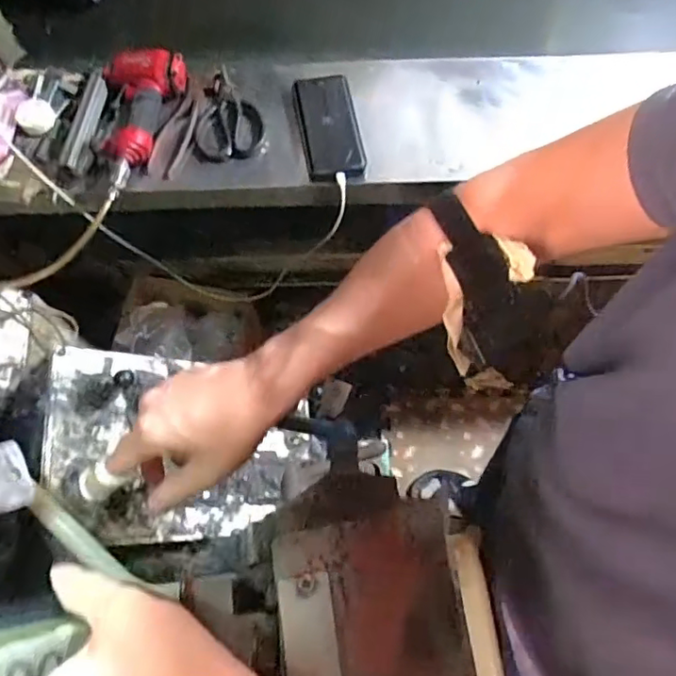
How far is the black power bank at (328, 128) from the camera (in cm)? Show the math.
Opposite edges: (310, 77), (331, 182)
Actual size ≈ 15.5 cm
Size in pixels = √((331 - 310)² + (182 - 77)²) = 107 px
Focal length ≈ 590 px
Distance = focal length × actual size / size in pixels = 590 × 15.5 / 107 = 85.5 cm
